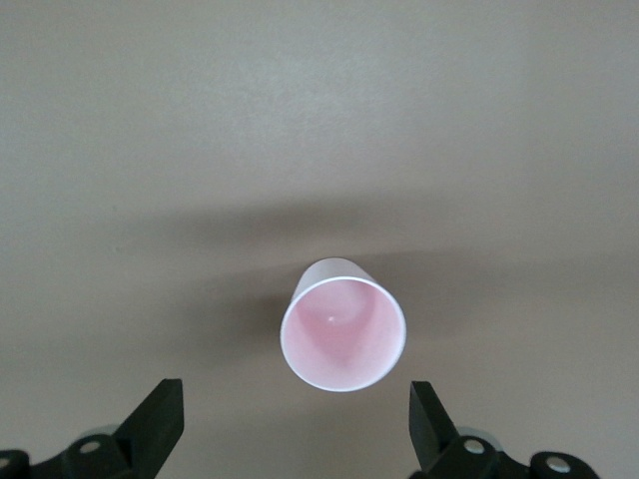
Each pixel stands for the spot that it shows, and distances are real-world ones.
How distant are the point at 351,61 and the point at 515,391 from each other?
310 mm

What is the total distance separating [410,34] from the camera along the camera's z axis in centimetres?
27.0

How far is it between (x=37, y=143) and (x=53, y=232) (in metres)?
0.064

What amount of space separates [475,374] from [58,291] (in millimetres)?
350

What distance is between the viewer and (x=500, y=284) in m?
0.318

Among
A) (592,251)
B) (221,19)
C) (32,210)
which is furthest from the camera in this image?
(592,251)

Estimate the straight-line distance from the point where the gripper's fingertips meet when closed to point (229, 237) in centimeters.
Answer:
16.1

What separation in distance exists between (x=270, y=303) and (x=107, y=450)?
8.24 inches

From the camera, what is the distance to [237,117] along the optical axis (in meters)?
0.276

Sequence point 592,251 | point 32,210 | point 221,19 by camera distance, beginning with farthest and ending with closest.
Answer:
point 592,251 > point 32,210 > point 221,19

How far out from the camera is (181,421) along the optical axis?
15.0cm

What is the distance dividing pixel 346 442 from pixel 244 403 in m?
0.099

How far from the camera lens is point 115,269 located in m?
0.297

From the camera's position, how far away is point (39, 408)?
32.0 cm

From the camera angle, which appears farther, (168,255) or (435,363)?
(435,363)

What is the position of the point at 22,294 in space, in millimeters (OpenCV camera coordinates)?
(-233, 40, 297)

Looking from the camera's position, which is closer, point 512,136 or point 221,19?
point 221,19

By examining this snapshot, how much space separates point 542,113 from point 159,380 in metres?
0.370

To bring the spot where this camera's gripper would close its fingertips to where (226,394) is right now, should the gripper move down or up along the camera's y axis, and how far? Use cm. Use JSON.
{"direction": "down", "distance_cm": 6.6}

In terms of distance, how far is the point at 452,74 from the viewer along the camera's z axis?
278mm

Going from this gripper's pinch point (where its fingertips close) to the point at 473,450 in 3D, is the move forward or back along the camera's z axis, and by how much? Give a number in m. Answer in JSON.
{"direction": "back", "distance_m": 0.063}

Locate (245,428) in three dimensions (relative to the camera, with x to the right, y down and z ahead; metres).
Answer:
(-0.068, 0.161, 0.336)

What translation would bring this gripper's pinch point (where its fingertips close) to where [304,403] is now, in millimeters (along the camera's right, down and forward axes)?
(-6, 76, 169)

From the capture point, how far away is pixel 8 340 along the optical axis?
305mm

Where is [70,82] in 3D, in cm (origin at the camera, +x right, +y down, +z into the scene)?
(-17.4, -11.1, 26.4)

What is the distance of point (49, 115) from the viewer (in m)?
0.269
